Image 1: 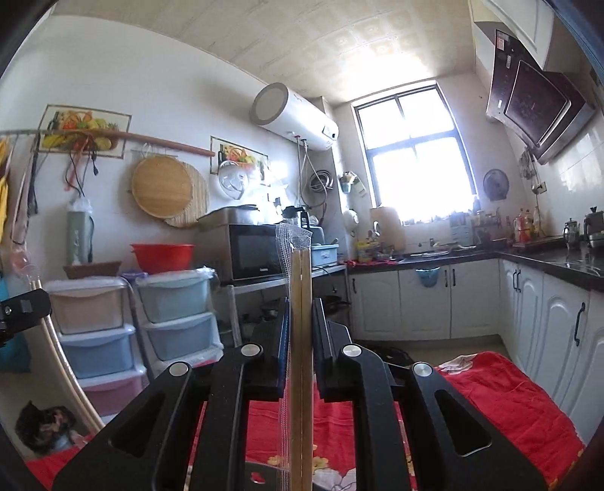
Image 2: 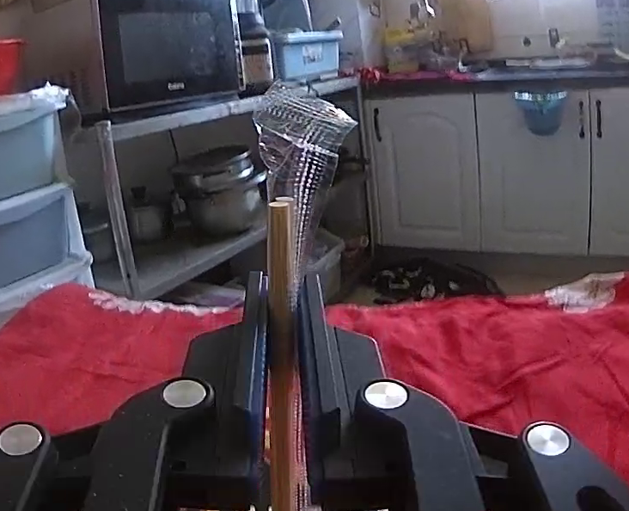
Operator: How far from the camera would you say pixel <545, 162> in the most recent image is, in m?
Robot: 1.68 metres
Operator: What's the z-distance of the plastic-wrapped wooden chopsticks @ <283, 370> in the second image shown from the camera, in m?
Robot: 0.11 metres
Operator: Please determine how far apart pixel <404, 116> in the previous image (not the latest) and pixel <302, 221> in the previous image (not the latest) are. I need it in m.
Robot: 1.93 metres
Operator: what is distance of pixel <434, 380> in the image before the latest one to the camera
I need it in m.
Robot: 0.06 metres
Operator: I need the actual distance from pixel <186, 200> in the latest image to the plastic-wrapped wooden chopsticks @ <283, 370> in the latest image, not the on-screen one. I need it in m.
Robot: 1.32 metres
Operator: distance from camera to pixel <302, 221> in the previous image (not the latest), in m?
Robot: 1.54 metres
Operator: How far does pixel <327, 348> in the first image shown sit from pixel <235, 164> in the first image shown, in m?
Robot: 1.62 metres
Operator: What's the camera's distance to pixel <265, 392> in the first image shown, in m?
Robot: 0.06 metres
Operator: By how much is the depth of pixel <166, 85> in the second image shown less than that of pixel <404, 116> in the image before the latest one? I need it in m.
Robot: 1.10 metres
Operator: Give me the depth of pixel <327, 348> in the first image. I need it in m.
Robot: 0.08 metres
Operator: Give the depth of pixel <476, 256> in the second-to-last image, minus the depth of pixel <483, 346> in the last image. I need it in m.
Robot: 0.83 metres
